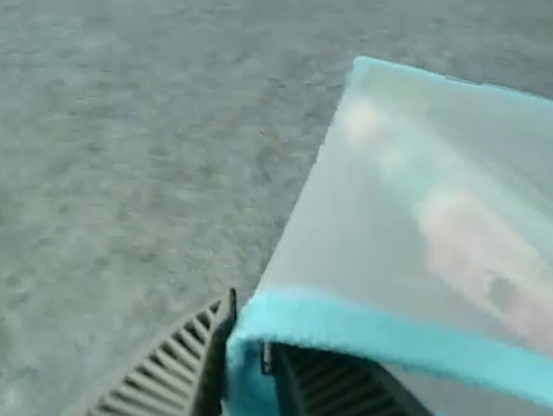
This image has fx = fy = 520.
Operator: Does pixel (204, 52) lie farther from the camera than pixel (37, 214)?
[a] Yes [b] No
Robot: [a]
Operator: What distance is pixel (149, 158) from the camera at?
[a] 9.3 inches [b] 19.5 inches
Robot: [a]
Operator: Work out how far pixel (312, 58) is from pixel (175, 100).
[a] 1.4 inches [b] 5.4 inches [c] 0.7 inches [d] 2.7 inches
Robot: [d]
Operator: If you measured straight from pixel (389, 2) to pixel (204, 52) with a ruler, what would you get?
[a] 12.9 inches [b] 3.8 inches [c] 23.8 inches [d] 7.0 inches
Robot: [b]
Operator: How far into the scene is pixel (312, 58), counting from the camera?
[a] 5.8 inches [b] 17.5 inches [c] 3.3 inches [d] 10.1 inches
Robot: [d]
Operator: What's the z-distance of pixel (53, 88) from the camera?
[a] 5.1 inches [b] 2.5 inches [c] 10.2 inches [d] 20.6 inches
Robot: [c]
